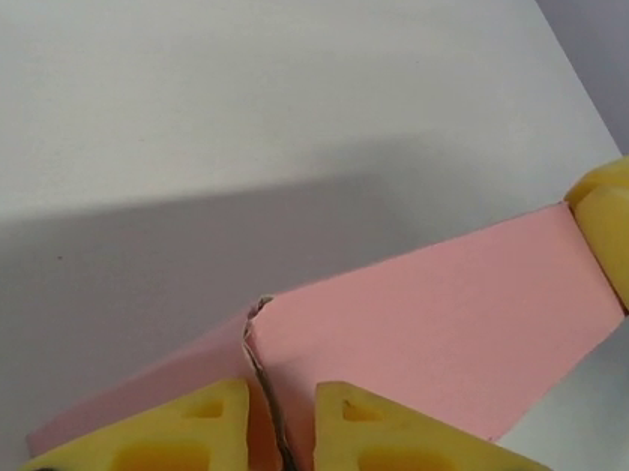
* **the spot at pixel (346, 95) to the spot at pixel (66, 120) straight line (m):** 0.163
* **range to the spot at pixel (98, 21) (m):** 0.221
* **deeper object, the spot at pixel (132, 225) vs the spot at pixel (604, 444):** spot at pixel (604, 444)
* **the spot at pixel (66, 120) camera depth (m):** 0.196
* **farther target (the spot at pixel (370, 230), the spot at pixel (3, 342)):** spot at pixel (370, 230)
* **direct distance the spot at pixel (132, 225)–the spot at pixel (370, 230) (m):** 0.124
